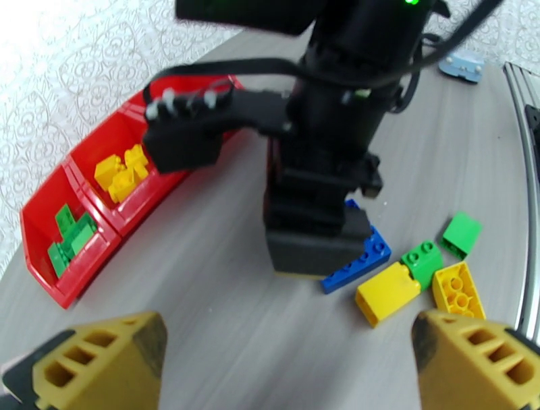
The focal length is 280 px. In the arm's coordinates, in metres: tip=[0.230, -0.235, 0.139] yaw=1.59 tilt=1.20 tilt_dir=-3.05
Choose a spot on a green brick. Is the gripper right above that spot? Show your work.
Green brick: pixel (422, 262)
Spot straight below the gripper: (313, 368)
Error right in the image ≈ 0.093 m
Error up in the image ≈ 0.067 m
Image right, in the arm's axes = (cos(yaw), sin(yaw)) = (cos(1.59), sin(1.59)) = (-0.019, 1.000)
Image up, in the arm's axes = (-sin(yaw), cos(yaw)) = (-1.000, -0.019)
Move = error right × image right + error up × image up = 0.093 × (-0.019, 1.000) + 0.067 × (-1.000, -0.019) = (-0.069, 0.092) m
Target = tip + move = (0.230, -0.235) + (-0.069, 0.092) = (0.161, -0.143) m
Distance to move = √((-0.069)² + 0.092²) = 0.115 m
Lined up (within 0.02 m)? 0.115 ≥ 0.02, so no
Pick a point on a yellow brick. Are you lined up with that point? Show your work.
Yellow brick: pixel (387, 293)
Spot straight below the gripper: (313, 368)
Error right in the image ≈ 0.059 m
Error up in the image ≈ 0.047 m
Image right, in the arm's axes = (cos(yaw), sin(yaw)) = (cos(1.59), sin(1.59)) = (-0.019, 1.000)
Image up, in the arm's axes = (-sin(yaw), cos(yaw)) = (-1.000, -0.019)
Move = error right × image right + error up × image up = 0.059 × (-0.019, 1.000) + 0.047 × (-1.000, -0.019) = (-0.048, 0.058) m
Target = tip + move = (0.230, -0.235) + (-0.048, 0.058) = (0.182, -0.177) m
Distance to move = √((-0.048)² + 0.058²) = 0.075 m
Lined up (within 0.02 m)? 0.075 ≥ 0.02, so no
